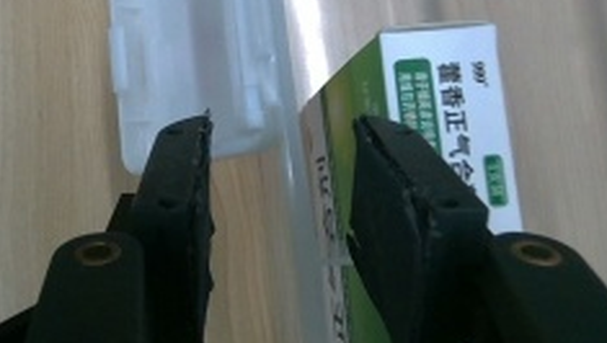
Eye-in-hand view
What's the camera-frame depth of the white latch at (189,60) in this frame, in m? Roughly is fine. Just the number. 0.15
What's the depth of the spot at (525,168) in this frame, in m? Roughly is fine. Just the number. 0.24
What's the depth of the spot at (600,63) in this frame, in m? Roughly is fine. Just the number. 0.25
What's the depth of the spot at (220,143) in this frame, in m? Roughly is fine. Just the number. 0.14
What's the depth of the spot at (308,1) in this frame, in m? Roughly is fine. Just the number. 0.23
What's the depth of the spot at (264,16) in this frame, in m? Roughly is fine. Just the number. 0.12
